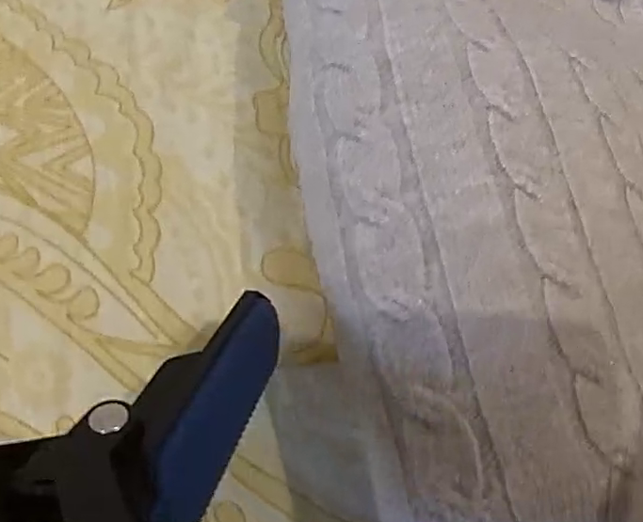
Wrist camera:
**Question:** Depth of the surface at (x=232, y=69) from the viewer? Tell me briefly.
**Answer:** Seen from the camera, the surface at (x=232, y=69) lies at a depth of 15.7 cm.

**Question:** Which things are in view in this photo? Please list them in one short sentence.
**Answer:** A grey cable-knit textile, a yellow patterned fabric, and a black and blue gripper finger are in view.

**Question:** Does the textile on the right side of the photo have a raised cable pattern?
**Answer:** Yes, it does.

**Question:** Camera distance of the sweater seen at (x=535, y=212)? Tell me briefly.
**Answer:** Measured from the camera, the sweater seen at (x=535, y=212) is 10.9 cm away.

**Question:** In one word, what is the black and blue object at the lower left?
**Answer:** Gripper

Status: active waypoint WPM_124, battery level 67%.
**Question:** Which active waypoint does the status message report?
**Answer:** The active waypoint is WPM_124.

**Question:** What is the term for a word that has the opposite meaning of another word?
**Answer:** An antonym

